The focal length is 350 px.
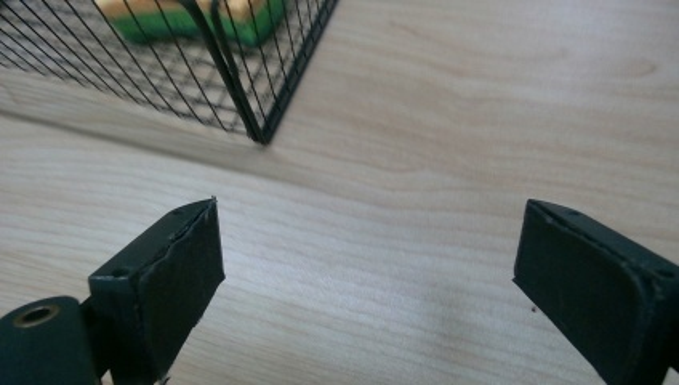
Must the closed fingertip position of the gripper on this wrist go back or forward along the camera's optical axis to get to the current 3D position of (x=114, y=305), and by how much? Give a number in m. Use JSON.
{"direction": "back", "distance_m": 0.054}

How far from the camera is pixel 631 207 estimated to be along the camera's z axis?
0.146m

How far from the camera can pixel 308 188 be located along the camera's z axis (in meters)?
0.159

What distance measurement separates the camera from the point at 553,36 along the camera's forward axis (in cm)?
19.3

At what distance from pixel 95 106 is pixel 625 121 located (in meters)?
0.272

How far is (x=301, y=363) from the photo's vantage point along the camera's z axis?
12.8 cm

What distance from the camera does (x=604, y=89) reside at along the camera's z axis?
0.573 ft

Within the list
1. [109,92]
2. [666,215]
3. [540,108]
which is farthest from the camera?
[109,92]

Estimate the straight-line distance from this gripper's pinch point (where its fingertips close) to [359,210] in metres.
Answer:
0.041

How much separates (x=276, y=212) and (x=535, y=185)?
11.5 centimetres

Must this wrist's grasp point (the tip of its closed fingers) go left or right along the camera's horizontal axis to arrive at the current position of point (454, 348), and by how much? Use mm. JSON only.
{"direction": "right", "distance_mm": 33}

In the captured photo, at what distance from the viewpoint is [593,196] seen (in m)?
0.149

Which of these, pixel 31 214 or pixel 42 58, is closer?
pixel 31 214

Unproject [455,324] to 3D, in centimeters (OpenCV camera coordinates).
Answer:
(4.4, 5.0, 13.0)

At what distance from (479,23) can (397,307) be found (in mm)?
168

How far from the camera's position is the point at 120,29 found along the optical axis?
20.1 centimetres

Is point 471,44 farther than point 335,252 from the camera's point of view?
Yes

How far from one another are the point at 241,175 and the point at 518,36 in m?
0.170

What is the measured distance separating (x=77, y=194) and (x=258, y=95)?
100 mm

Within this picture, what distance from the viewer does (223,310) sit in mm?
138

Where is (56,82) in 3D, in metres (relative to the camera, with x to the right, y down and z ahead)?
(-0.162, -0.063, 0.198)

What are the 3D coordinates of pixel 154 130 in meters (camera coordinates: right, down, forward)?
(-0.095, -0.032, 0.180)

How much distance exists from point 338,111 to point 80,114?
5.51 inches

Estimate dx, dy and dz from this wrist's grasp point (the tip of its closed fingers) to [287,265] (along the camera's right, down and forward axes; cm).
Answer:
(-3.0, 2.4, 3.2)

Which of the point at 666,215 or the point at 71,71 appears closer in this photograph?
the point at 666,215

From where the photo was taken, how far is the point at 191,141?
17.5 centimetres

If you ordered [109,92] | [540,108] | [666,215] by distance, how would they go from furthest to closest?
1. [109,92]
2. [540,108]
3. [666,215]
